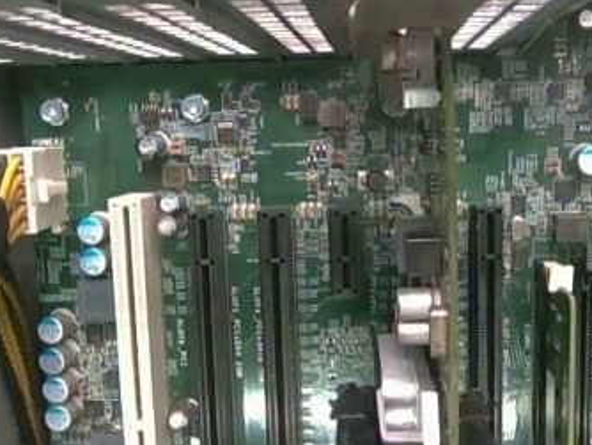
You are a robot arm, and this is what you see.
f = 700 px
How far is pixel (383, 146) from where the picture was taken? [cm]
20.4 centimetres
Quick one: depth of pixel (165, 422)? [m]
0.219 metres
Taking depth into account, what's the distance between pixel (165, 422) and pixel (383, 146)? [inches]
4.2 inches
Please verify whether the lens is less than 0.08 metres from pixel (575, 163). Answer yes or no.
no
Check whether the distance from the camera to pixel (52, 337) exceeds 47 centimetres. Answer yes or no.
no
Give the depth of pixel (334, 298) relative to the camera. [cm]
21.1 centimetres
